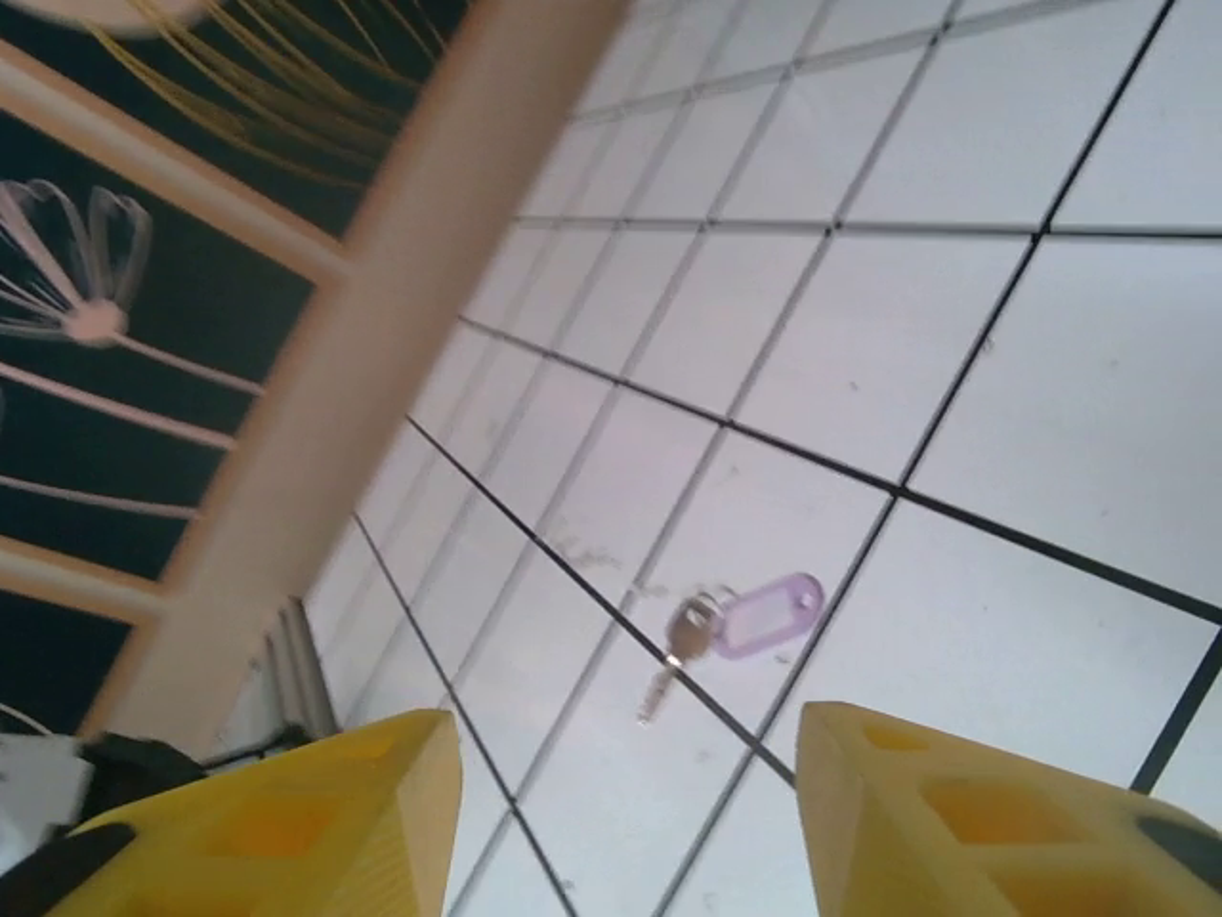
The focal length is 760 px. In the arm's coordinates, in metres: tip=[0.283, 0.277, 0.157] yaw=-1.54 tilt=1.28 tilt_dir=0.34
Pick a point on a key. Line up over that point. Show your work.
Key: at (743, 619)
Where the gripper would land: (1096, 893)
Offset right in the picture: about -0.086 m
Offset up in the picture: about 0.103 m
Picture right, in the arm's axes = (cos(yaw), sin(yaw)) = (cos(-1.54), sin(-1.54)) = (0.031, -1.000)
Picture up, in the arm's axes = (-sin(yaw), cos(yaw)) = (1.000, 0.031)
Move = offset right * picture right + offset up * picture up = -0.086 * (0.031, -1.000) + 0.103 * (1.000, 0.031) = (0.100, 0.089) m
Target = tip + move = (0.283, 0.277) + (0.100, 0.089) = (0.383, 0.366) m
Length of the move = sqrt(0.100^2 + 0.089^2) = 0.134 m
Lined up before moving (within 0.02 m)? 0.134 >= 0.02, so no
